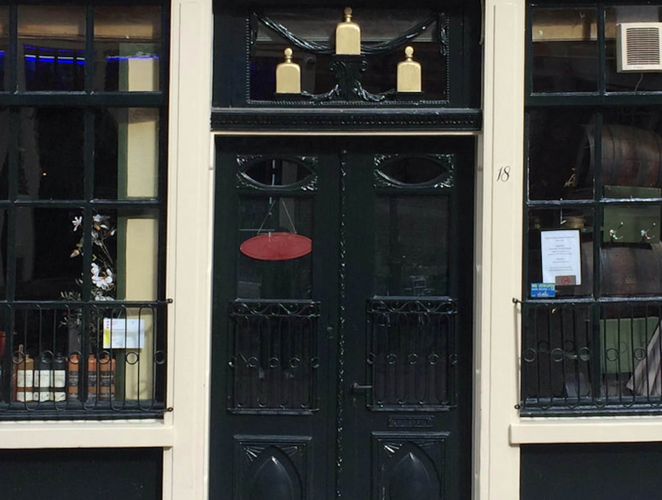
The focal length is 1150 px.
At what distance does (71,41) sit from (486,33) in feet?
8.52

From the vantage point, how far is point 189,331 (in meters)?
7.12

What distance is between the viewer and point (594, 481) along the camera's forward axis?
7.22m

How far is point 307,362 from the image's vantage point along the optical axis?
286 inches

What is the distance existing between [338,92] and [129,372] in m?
2.19

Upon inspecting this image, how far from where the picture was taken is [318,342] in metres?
7.26

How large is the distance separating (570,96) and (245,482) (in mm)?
3168

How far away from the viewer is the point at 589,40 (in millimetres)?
7191

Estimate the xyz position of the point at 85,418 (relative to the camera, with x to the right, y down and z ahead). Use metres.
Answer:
(-1.51, 1.03, 7.19)

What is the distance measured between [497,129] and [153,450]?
9.50 ft

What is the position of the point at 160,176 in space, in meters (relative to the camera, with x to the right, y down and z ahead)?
(-1.07, -0.46, 7.23)

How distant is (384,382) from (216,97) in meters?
2.08

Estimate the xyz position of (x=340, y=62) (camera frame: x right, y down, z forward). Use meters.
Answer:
(0.06, -1.18, 7.19)

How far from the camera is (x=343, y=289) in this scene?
723 cm

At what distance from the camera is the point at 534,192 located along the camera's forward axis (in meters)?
7.24

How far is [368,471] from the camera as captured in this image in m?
7.34

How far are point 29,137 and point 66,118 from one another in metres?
0.26

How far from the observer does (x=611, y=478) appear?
23.7 ft
